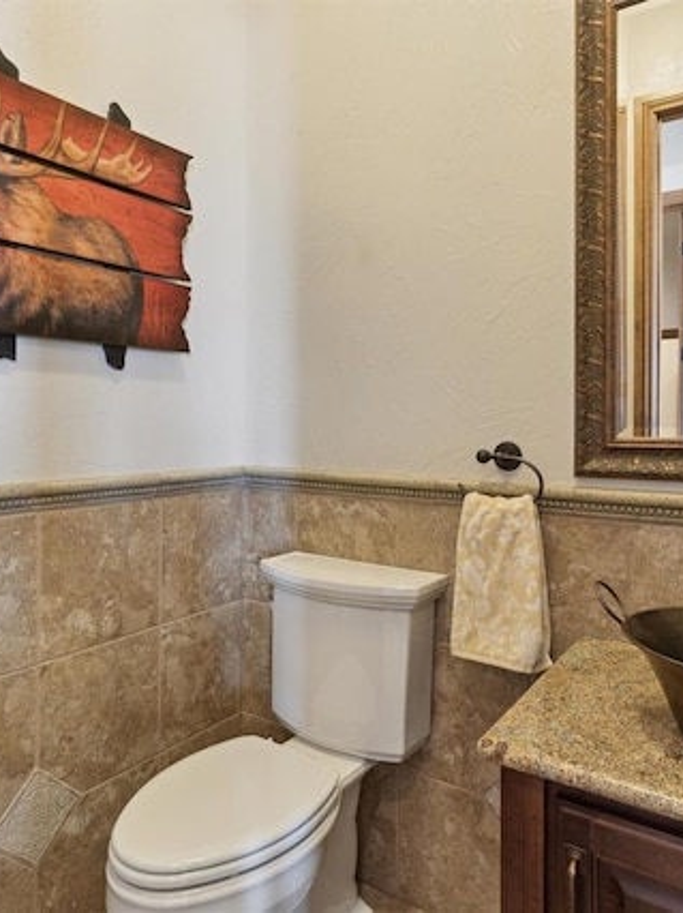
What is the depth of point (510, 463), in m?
1.396
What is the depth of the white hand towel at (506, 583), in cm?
133.9
